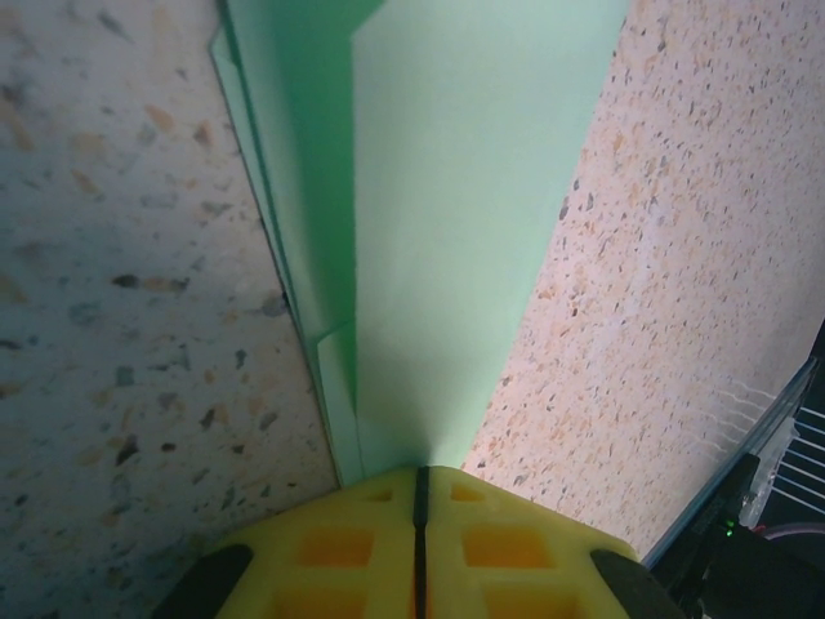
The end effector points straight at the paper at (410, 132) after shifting 0.2 cm to the left and 6.3 cm up.
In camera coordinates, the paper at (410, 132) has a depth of 6.7 cm.
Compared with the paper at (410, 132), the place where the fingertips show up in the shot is lower.
